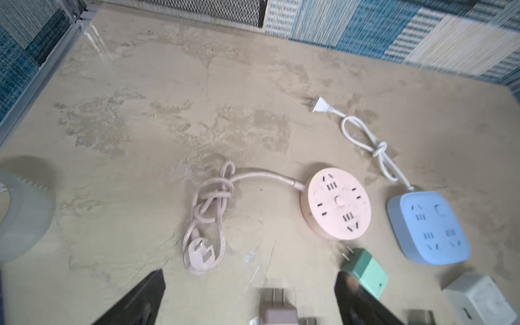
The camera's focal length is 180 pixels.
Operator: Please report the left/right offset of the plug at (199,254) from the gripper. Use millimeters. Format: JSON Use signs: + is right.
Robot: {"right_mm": -57}
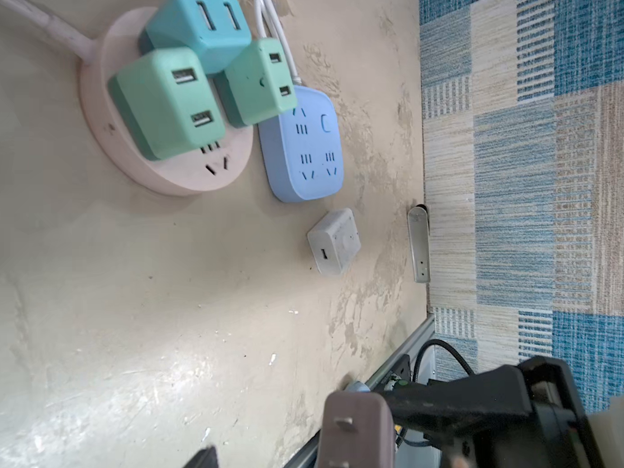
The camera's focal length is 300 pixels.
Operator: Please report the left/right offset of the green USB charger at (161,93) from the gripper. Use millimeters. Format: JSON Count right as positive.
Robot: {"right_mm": -73}
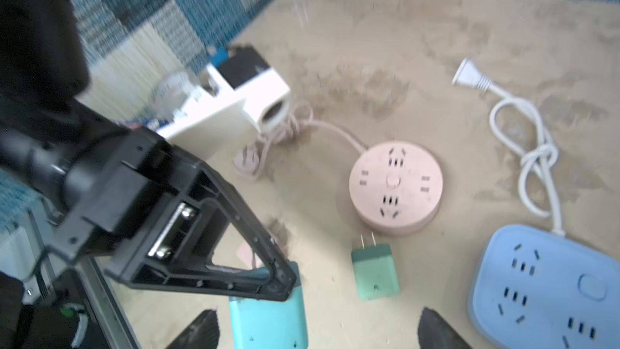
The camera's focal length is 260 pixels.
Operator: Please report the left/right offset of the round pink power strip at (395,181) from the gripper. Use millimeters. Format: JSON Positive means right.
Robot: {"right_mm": 88}
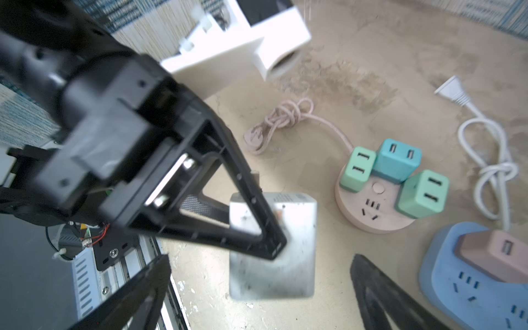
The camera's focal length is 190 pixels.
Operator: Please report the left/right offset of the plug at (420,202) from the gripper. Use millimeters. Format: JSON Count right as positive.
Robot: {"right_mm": 165}
